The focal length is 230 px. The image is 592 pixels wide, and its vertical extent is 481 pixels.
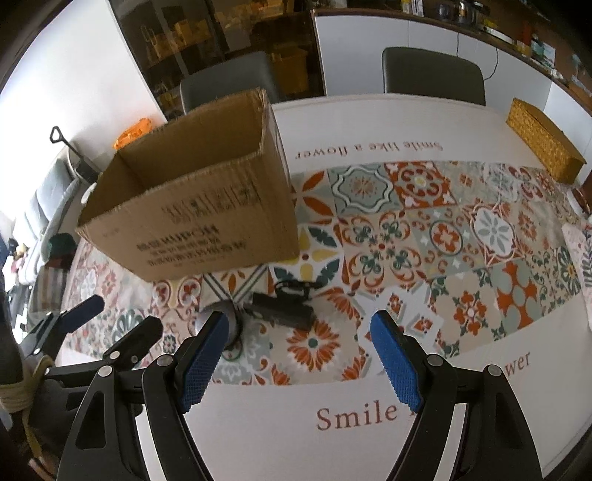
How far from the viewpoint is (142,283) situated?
0.295m

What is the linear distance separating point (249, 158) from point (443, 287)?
0.236m

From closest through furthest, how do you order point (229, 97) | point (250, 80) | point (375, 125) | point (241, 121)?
point (229, 97)
point (241, 121)
point (375, 125)
point (250, 80)

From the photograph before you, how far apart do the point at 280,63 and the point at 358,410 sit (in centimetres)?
124.1

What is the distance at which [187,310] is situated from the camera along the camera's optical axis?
0.260 meters

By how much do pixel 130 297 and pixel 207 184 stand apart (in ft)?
0.887

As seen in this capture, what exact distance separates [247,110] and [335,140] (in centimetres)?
19.3

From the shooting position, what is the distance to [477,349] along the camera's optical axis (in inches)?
7.00

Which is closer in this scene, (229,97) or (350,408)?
(350,408)

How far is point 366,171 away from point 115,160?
377 millimetres

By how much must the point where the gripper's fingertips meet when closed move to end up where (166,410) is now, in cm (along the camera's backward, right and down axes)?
(8.1, -4.2, 1.1)

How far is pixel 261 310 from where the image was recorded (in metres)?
0.218

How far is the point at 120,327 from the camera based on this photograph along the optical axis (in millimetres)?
263

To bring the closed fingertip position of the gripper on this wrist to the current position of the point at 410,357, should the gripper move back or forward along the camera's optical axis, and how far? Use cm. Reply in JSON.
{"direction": "back", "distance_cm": 5.5}

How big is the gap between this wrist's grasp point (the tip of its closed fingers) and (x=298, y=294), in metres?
0.099

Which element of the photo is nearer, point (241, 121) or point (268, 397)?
point (268, 397)

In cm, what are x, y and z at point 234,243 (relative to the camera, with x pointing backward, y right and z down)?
(-22.6, -6.6, -1.1)

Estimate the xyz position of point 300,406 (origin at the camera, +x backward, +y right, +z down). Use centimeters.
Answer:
(-19.0, 0.2, 15.0)

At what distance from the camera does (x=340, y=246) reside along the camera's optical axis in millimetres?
267

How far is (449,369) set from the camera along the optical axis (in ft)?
0.211

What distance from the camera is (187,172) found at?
0.298 metres

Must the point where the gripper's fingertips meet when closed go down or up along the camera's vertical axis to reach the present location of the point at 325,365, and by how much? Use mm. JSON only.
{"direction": "down", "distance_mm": 74}

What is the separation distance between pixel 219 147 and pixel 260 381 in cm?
29.1

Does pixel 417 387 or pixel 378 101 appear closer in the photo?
pixel 417 387

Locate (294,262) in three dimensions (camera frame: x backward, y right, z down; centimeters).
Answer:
(-26.8, -0.6, 0.9)

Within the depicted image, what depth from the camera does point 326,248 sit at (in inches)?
10.62

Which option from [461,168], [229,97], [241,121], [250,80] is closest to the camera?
[229,97]
